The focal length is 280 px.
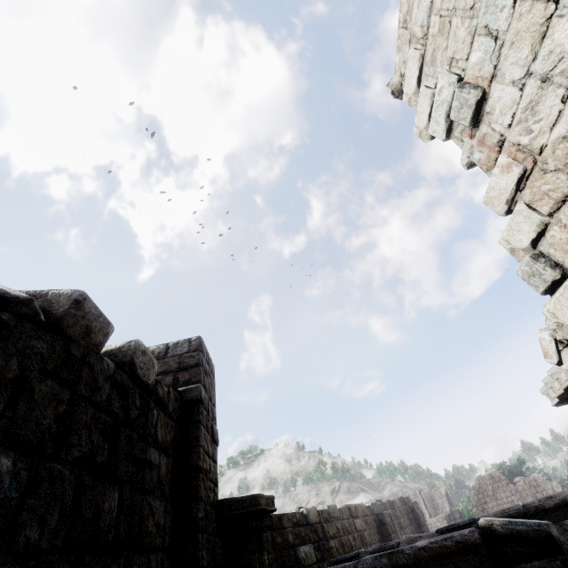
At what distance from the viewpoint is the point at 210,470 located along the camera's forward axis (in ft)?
15.4

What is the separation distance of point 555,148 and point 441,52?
1.91 m

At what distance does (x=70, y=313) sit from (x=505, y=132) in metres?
4.44

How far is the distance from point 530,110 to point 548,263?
1.45 metres

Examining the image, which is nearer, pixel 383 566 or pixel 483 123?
pixel 383 566

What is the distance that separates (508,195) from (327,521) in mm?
10802

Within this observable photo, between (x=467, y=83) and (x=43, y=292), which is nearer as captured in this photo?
(x=43, y=292)

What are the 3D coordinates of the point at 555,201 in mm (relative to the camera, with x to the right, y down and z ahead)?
(2519, -771, 2639)

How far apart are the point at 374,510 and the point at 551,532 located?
12718 mm

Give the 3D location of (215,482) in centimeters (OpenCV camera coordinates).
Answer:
(-117, 338, 484)

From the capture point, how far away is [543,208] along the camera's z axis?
2766 mm

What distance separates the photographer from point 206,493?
4.21 meters

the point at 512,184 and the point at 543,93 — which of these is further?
the point at 512,184

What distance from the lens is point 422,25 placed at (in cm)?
359

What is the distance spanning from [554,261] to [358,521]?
1221cm

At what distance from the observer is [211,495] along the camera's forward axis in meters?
4.49

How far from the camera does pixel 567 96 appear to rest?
7.53 feet

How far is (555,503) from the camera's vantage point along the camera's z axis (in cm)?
340

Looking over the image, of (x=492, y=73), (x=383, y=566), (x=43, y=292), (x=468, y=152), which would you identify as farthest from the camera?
(x=468, y=152)

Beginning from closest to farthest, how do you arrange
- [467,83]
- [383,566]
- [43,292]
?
[43,292] < [383,566] < [467,83]

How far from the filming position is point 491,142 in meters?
3.12

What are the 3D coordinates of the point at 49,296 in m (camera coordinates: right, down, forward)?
(-1.95, 0.11, 2.36)

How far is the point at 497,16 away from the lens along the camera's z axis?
8.70ft
